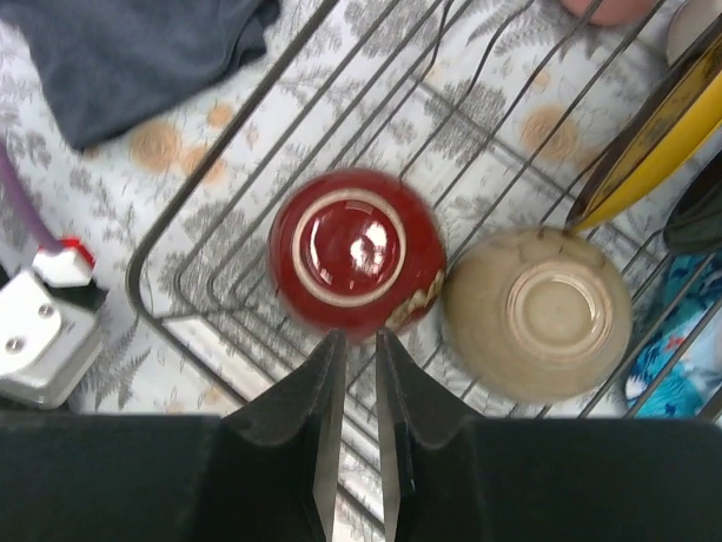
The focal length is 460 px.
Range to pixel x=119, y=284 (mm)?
343
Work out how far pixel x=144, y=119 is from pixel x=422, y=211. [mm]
227
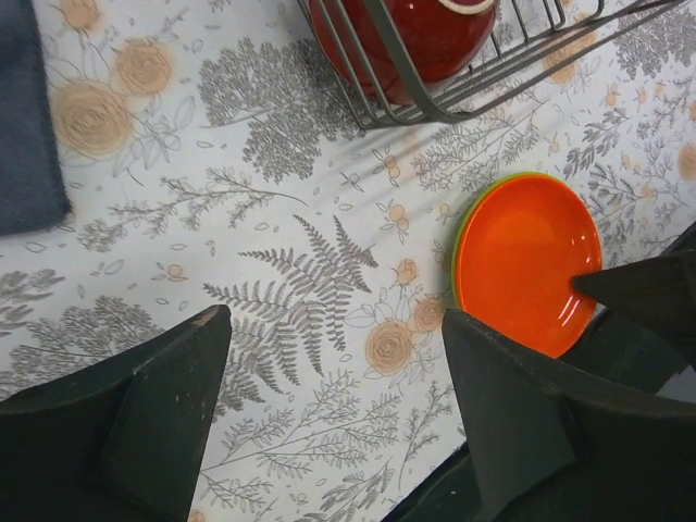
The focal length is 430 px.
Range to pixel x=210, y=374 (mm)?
127
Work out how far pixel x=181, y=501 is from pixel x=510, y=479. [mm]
79
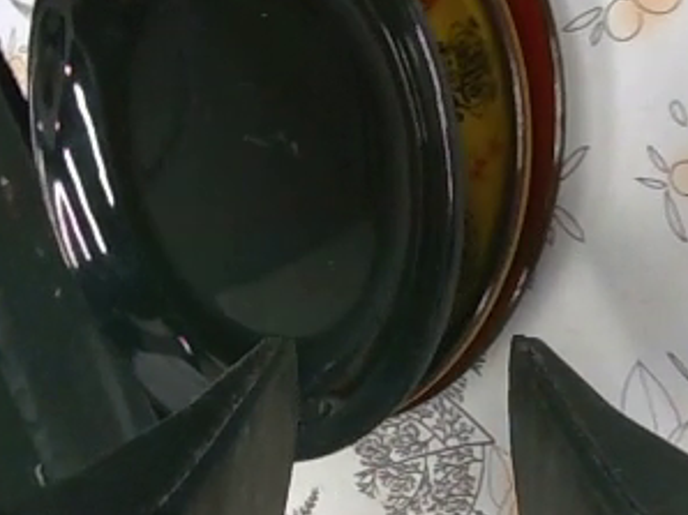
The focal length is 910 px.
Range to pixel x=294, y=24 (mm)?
204
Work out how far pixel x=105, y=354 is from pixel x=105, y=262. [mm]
78
